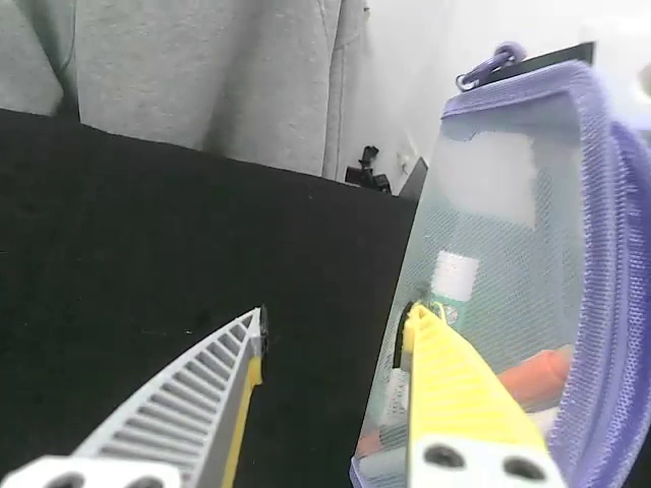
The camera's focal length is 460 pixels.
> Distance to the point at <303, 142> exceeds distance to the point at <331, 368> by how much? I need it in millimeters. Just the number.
202
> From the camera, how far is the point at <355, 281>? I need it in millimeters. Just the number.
428
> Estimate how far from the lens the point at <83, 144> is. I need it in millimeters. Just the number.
389
